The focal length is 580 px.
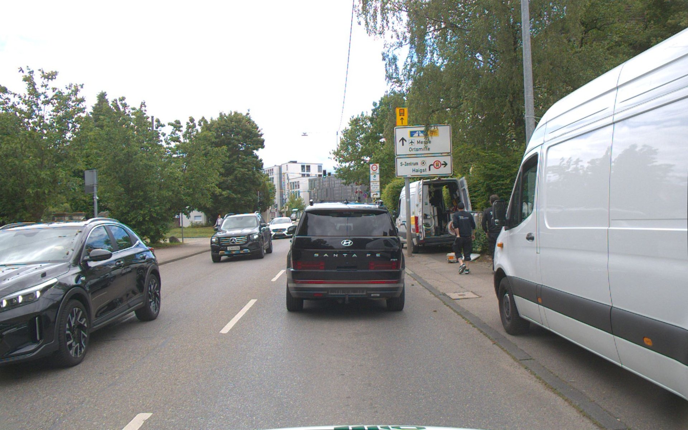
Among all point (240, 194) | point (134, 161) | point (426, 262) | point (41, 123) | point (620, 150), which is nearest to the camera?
point (620, 150)

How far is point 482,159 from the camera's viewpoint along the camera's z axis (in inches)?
702

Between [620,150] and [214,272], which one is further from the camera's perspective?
[214,272]

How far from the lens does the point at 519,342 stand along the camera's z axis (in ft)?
22.6

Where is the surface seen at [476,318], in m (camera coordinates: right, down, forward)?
(1.83, 1.48, 8.39)

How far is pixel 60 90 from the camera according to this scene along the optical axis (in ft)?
62.7

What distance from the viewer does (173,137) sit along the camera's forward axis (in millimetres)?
29864

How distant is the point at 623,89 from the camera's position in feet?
14.7

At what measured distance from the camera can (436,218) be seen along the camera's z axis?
21470mm

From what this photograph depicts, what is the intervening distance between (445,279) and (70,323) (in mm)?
8833

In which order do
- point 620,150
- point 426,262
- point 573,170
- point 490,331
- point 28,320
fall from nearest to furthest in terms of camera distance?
point 620,150 → point 573,170 → point 28,320 → point 490,331 → point 426,262

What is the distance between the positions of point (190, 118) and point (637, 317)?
29837 millimetres

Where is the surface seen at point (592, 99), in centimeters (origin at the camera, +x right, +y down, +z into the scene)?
(210, -92, 501)

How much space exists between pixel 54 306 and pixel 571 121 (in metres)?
5.41

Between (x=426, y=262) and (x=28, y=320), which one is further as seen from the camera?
(x=426, y=262)

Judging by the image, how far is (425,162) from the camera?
20540 millimetres

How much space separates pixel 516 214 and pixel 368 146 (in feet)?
174

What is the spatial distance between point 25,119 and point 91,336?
569 inches

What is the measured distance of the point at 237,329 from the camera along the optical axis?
25.4 feet

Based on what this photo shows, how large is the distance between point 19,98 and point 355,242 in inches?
670

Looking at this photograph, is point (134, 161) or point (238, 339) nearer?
point (238, 339)

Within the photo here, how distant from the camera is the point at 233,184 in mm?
55292

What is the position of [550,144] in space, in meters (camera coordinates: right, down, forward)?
(2.05, -0.65, 5.90)
